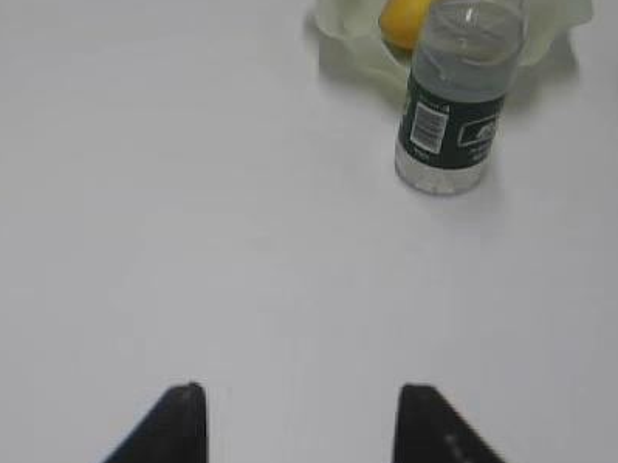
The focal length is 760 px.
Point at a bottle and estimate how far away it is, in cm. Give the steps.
Position in the image: (465, 54)
Endpoints: (419, 32), (517, 62)
Span in the image = √((517 − 419)² + (62 − 32)²) = 102 px
Physical span ≈ 5.6 cm
Depth = focal length × physical span / span in the image = 760 × 5.6 / 102 = 41.7 cm
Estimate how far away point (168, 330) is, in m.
0.415
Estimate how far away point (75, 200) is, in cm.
47.7
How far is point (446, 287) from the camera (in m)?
0.439
